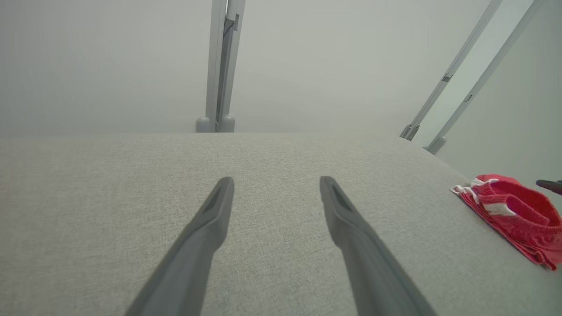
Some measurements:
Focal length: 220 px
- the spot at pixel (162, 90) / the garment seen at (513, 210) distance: 68.9 cm
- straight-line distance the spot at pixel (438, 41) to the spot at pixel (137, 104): 101.8 cm
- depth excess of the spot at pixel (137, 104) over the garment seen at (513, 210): 22.7 cm
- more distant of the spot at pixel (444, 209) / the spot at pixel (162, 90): the spot at pixel (162, 90)
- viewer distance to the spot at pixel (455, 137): 90.7 cm
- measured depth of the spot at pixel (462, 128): 88.4 cm
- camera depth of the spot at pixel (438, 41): 78.6 cm
